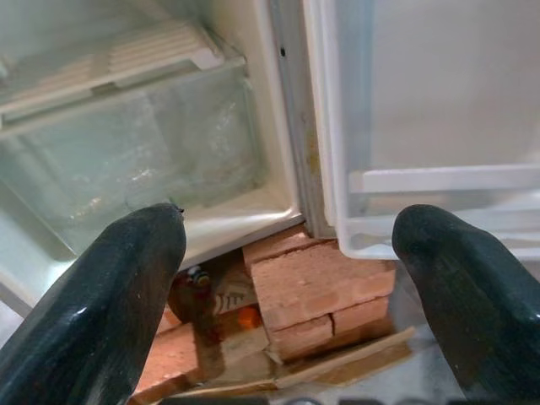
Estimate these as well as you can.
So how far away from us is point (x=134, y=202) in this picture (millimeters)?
526 millimeters
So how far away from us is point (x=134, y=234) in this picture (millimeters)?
72 millimeters
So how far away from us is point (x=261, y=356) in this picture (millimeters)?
602 millimeters
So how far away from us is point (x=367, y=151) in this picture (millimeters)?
344 millimeters
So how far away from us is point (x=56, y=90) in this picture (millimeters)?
389 millimeters
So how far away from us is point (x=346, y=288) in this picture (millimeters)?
496 millimeters
